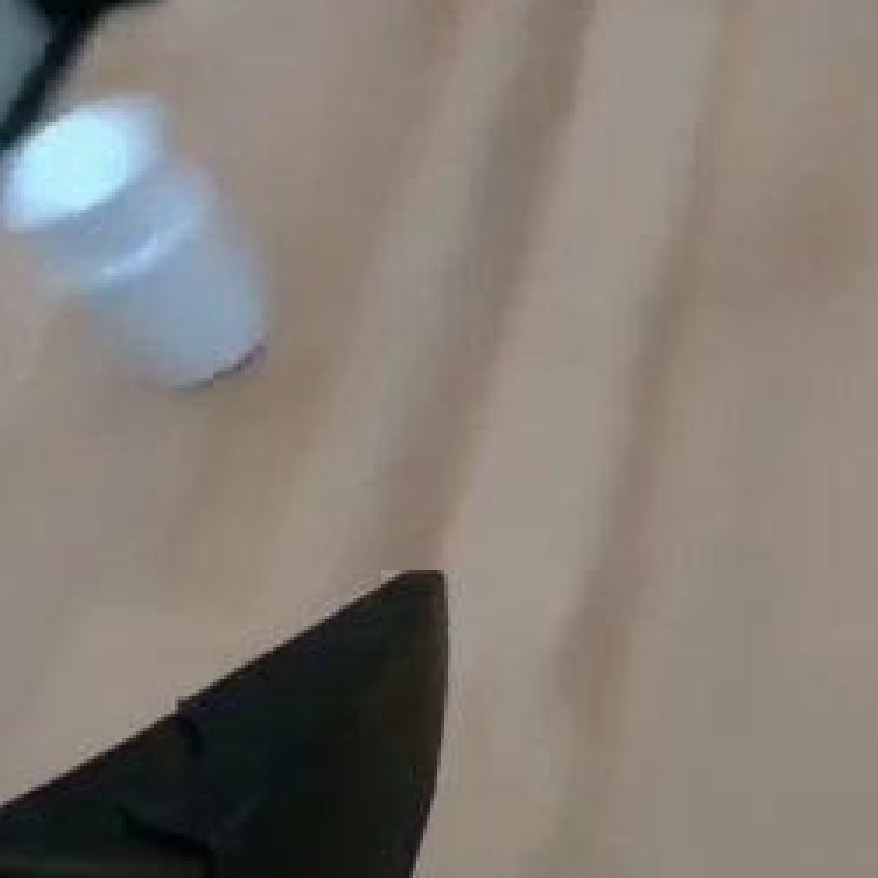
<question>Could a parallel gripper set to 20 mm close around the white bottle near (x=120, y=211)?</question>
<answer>no</answer>
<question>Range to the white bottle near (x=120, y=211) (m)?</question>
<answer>The white bottle near (x=120, y=211) sits about 0.267 m away.</answer>
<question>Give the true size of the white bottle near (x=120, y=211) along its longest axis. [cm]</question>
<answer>I'd say 7.7 cm.</answer>
